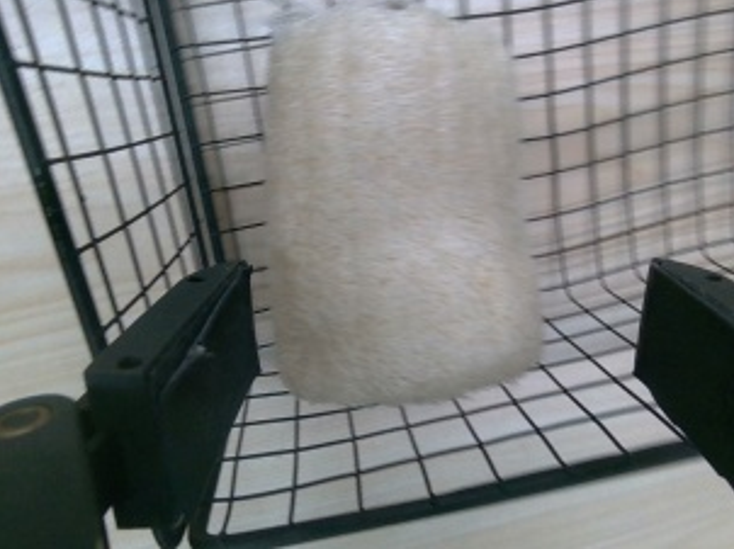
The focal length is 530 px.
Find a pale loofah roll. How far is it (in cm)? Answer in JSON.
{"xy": [404, 304], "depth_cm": 10.2}
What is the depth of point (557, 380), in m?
0.19
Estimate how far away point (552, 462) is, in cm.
20.4
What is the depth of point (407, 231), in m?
0.10
